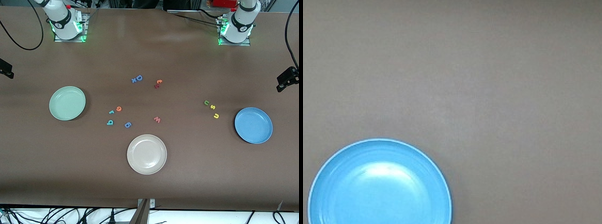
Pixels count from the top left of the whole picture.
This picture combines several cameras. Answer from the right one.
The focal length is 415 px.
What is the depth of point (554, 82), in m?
0.60
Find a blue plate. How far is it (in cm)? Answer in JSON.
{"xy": [379, 208], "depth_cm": 59.1}
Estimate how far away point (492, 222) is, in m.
0.60
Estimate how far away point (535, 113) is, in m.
0.60
